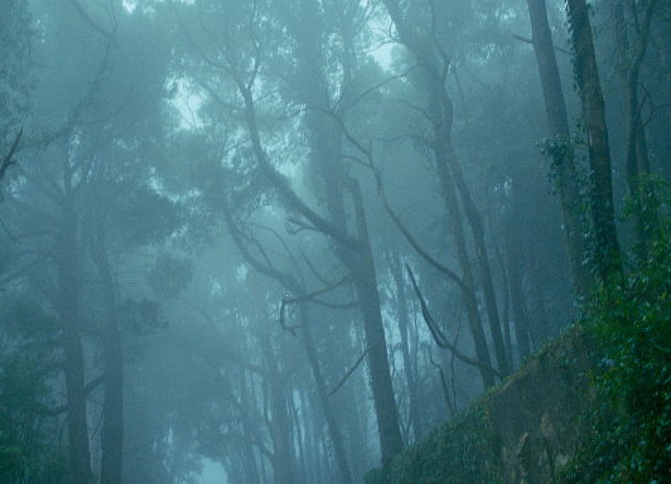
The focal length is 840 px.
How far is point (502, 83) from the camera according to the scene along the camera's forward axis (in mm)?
27303

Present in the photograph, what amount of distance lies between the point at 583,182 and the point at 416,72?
14995 mm

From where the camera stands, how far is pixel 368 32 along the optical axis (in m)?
24.7

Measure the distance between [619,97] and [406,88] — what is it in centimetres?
757

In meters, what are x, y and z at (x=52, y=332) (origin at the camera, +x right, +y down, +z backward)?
(-8.07, 2.57, -23.65)

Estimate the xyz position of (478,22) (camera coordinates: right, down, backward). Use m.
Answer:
(4.09, -6.36, -24.48)

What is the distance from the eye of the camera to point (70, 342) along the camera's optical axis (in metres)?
22.3

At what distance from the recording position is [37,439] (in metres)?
20.5

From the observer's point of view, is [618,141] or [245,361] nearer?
[618,141]

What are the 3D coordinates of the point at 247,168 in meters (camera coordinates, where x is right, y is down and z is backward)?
(-2.48, -2.08, -23.55)

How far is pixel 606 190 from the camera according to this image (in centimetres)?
1073

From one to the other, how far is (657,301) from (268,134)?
19.2m

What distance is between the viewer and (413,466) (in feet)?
56.8

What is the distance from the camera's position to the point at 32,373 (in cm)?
2055

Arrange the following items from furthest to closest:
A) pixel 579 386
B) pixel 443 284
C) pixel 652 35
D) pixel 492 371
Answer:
pixel 443 284, pixel 652 35, pixel 492 371, pixel 579 386

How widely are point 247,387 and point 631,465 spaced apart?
34.5 meters

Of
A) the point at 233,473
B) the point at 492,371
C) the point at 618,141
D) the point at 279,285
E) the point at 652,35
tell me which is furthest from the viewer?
the point at 233,473

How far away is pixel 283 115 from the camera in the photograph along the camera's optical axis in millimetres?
24421

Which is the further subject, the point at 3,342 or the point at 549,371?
the point at 3,342

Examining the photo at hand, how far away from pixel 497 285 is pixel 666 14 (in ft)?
54.2

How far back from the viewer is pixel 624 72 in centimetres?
1459

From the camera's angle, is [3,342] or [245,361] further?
[245,361]

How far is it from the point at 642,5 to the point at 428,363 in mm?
25363
